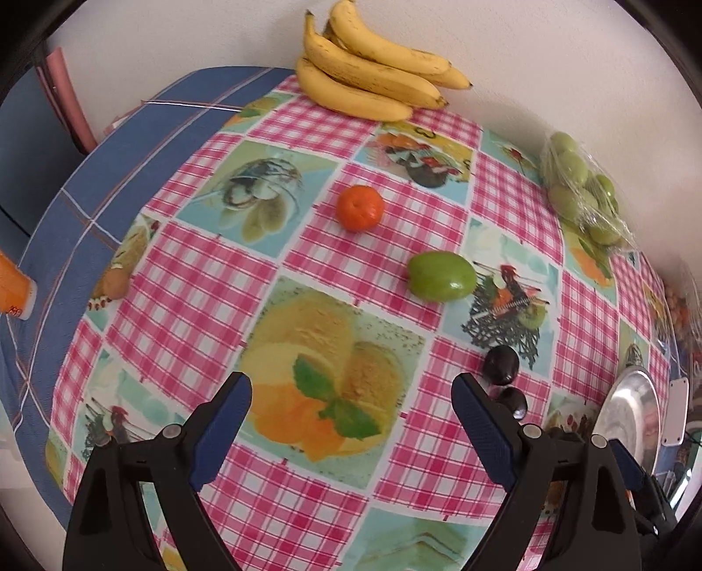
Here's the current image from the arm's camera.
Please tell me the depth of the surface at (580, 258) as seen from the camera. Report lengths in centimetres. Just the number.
23.0
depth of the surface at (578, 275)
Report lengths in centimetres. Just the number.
22.1
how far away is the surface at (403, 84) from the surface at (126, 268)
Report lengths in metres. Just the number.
0.335
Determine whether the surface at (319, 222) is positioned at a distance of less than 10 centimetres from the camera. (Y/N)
N.
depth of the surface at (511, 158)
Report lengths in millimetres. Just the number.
280
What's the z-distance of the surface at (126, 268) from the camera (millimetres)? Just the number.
183
